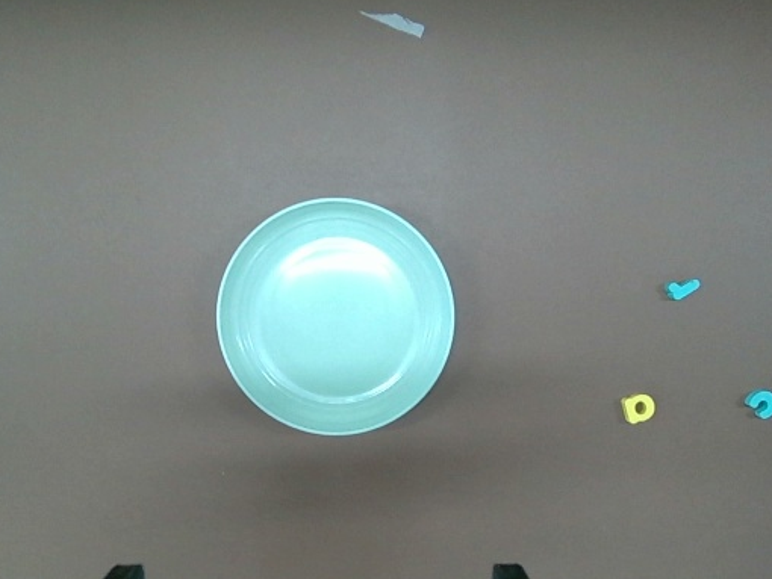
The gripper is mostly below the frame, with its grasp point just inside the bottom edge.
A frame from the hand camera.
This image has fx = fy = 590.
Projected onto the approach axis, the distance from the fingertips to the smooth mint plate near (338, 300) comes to 34.8 centimeters.
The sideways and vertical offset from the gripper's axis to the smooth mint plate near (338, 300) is 0.7 centimeters left and 8.0 centimeters up.
